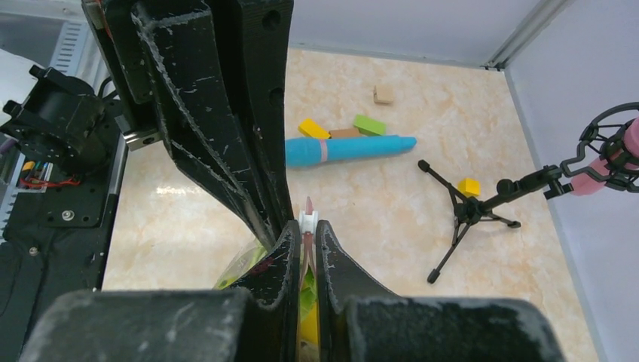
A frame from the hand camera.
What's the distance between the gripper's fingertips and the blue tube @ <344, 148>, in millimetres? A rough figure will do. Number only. 371
